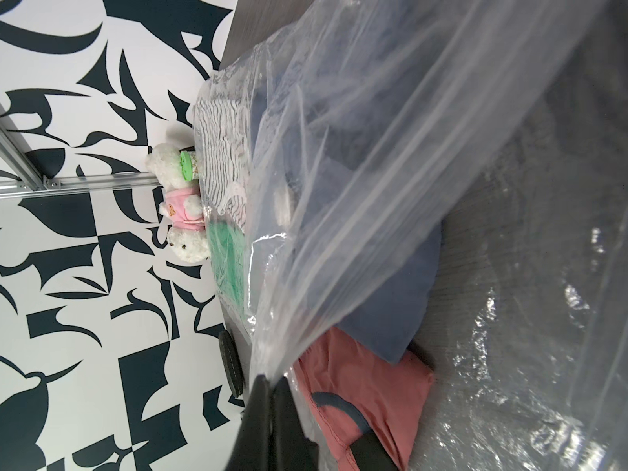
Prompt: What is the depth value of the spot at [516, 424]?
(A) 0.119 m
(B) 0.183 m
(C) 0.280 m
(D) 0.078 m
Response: B

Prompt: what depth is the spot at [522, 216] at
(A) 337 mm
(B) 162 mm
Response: B

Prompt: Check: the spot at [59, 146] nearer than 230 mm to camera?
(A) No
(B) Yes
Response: A

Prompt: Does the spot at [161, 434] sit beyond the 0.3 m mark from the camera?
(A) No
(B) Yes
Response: B

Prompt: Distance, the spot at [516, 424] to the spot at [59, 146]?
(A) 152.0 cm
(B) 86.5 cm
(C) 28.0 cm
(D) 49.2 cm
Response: B

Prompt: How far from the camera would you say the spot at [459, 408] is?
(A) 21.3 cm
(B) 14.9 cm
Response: A

